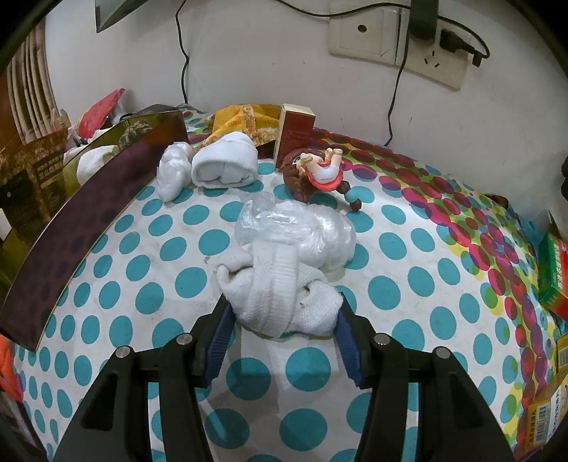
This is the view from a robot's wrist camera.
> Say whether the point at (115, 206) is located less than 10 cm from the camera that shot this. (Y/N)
N
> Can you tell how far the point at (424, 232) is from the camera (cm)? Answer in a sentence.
The point at (424, 232) lies at roughly 16.2 cm from the camera.
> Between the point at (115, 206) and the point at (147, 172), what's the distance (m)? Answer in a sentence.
A straight line from the point at (115, 206) to the point at (147, 172) would be 0.055 m long.
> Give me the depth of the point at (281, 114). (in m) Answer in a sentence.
The point at (281, 114) lies at roughly 0.179 m from the camera.
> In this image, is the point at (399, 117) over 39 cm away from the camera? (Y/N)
N
